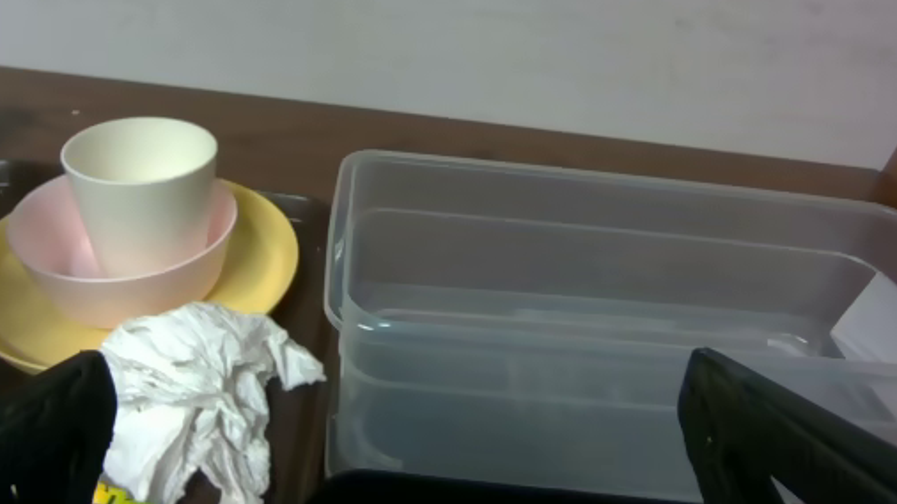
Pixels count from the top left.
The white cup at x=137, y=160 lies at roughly 32 cm from the camera.
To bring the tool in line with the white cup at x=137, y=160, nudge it left.
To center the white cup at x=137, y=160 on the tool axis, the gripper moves 14 cm to the left and 5 cm down.
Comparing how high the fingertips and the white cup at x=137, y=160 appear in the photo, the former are lower.
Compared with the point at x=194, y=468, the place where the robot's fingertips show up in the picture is higher.
